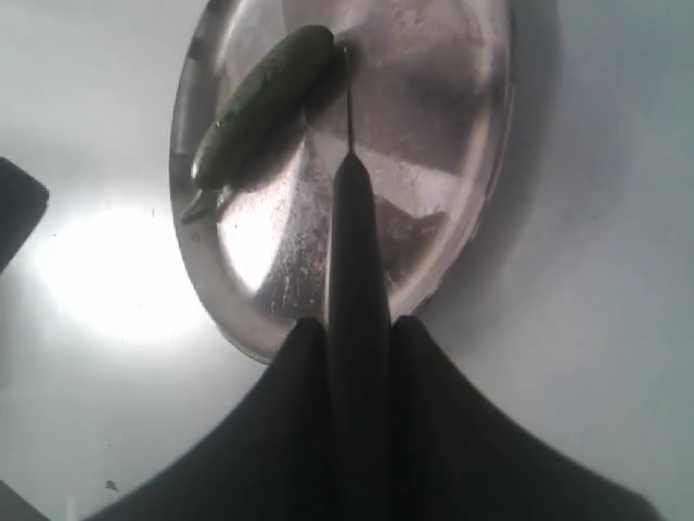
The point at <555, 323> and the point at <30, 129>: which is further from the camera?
The point at <30, 129>.

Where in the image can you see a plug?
Not found.

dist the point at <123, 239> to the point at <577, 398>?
0.429 m.

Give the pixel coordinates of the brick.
Not in this picture.

